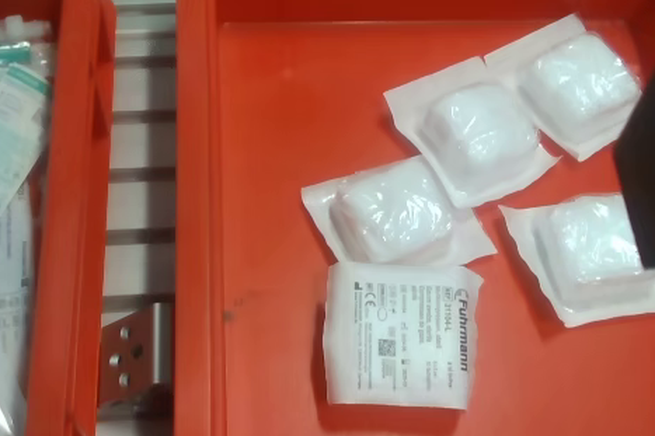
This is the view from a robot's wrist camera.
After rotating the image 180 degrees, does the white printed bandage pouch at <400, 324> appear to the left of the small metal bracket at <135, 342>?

Yes

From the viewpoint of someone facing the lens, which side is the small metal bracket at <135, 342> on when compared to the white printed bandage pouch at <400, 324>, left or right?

Right

